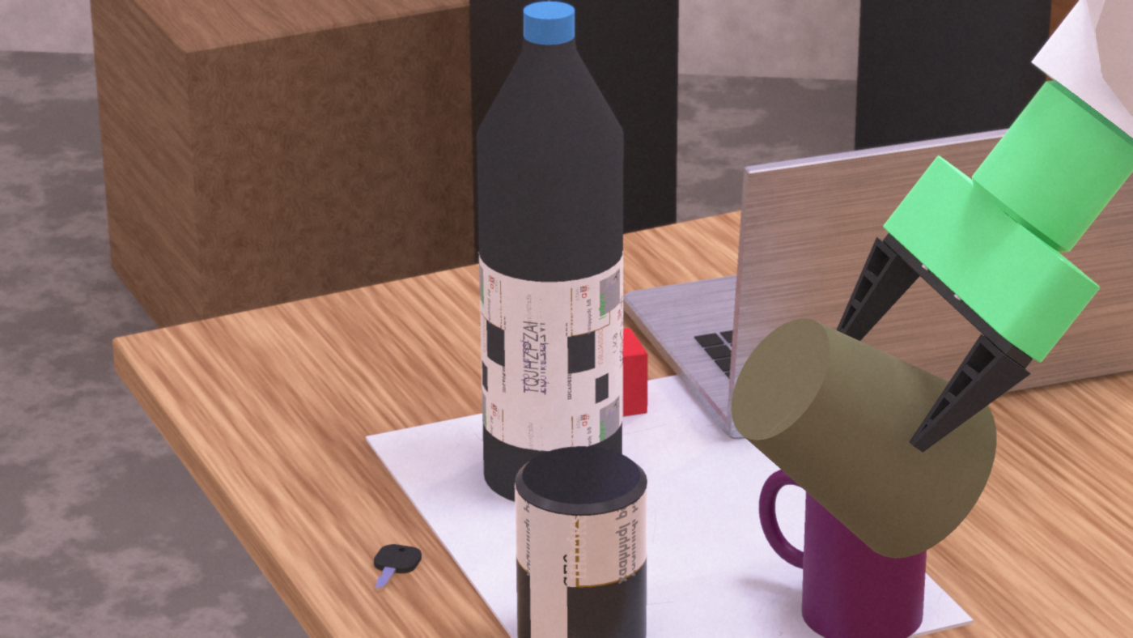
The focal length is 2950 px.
what depth is pixel (x=65, y=132) at
Report lengths in cm. Digits only.
=> 468
What's the distance to pixel (x=997, y=404) from the camera position (cm)? Digits only.
=> 196
What is the distance between the camera and the can at (x=581, y=545) (cm)? Digits only.
=> 162
Is distance camera to the cup at (x=861, y=435) smaller than 80 centimetres? Answer yes or no.
=> No.
Which is closer to the camera if you compare the bottle at (x=549, y=256) and pixel (x=166, y=258)?
=> bottle at (x=549, y=256)
Tell me the distance between the camera and pixel (x=561, y=499). Report lengths in cm. Digits only.
=> 162
I want to know how far the key at (x=395, y=562) is from the camera. Report lengths in cm. Digits only.
=> 177
Determine whether pixel (x=916, y=299) is located at a distance greater than 80 centimetres from the camera. Answer yes or no.
=> Yes.
